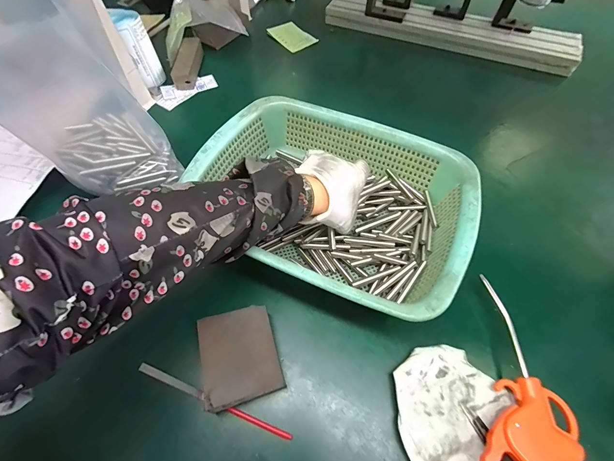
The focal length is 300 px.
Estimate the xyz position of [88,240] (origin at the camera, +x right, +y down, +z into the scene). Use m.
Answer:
(-0.133, 0.006, 0.183)

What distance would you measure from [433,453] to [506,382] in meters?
0.089

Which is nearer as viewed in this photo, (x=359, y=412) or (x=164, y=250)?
(x=164, y=250)

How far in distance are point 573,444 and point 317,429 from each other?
0.205 m

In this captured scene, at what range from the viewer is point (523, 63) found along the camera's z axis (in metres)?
0.574

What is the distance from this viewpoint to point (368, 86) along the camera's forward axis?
27.09 inches

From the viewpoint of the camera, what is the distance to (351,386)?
289 millimetres

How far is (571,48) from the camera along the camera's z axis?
550 mm

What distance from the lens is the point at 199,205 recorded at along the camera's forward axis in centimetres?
22.2

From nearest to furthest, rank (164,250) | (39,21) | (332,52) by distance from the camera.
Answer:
(164,250)
(39,21)
(332,52)

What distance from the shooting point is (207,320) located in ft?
0.973

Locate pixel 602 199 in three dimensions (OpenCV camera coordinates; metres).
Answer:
(0.542, -0.056, 0.550)

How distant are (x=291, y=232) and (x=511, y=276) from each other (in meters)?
0.535

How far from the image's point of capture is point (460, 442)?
0.842ft

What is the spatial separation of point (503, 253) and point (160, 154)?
0.683m

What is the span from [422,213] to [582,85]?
0.522 metres

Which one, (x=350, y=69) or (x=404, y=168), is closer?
(x=404, y=168)

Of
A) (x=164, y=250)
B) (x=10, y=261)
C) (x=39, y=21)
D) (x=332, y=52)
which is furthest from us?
(x=332, y=52)

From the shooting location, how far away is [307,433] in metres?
0.269

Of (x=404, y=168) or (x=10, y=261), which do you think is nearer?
(x=10, y=261)

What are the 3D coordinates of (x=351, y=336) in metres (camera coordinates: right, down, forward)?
(0.046, 0.109, 0.311)

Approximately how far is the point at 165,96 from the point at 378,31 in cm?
45.1

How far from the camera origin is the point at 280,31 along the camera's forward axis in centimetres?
64.5
